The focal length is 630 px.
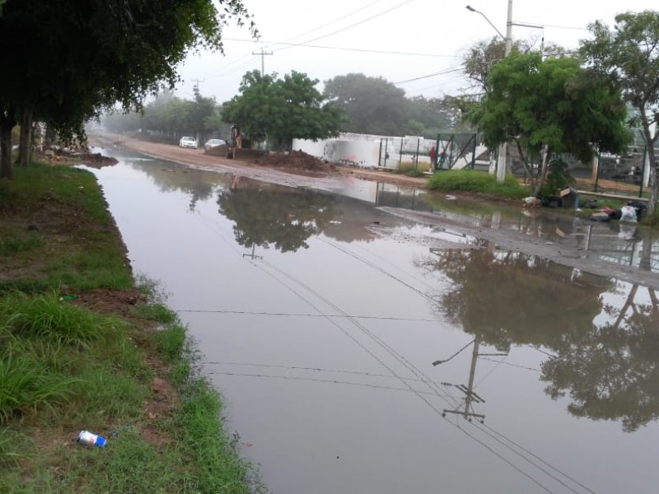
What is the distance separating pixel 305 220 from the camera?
1730cm

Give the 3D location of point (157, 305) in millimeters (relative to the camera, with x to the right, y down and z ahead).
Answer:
(-2095, 718, 7668)

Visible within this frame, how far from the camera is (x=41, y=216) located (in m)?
13.3

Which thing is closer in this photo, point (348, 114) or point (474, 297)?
point (474, 297)

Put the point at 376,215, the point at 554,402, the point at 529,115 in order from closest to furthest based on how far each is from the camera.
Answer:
the point at 554,402
the point at 376,215
the point at 529,115

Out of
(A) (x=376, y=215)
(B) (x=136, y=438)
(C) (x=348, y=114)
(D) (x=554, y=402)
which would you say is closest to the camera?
(B) (x=136, y=438)

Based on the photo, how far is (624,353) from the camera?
7.36 meters

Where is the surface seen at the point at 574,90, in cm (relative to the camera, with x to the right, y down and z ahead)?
(835, -532, 2142)

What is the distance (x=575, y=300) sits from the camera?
964 centimetres

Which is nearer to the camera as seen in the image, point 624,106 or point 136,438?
point 136,438

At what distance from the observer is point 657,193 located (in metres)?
20.9

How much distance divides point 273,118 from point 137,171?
603 inches

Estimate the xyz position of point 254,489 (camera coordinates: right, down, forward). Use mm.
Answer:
(-490, 1595, 4133)

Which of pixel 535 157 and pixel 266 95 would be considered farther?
pixel 266 95

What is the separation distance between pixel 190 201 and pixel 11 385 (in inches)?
647

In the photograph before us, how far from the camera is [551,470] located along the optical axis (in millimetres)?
4613

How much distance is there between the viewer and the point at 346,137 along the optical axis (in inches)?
2143

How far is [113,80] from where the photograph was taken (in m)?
12.6

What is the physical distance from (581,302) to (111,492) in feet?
25.7

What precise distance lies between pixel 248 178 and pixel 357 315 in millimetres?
24605

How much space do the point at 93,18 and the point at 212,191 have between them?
49.3 feet

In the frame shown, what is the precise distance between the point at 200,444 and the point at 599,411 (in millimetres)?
3623

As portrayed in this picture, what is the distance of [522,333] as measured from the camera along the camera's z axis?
310 inches
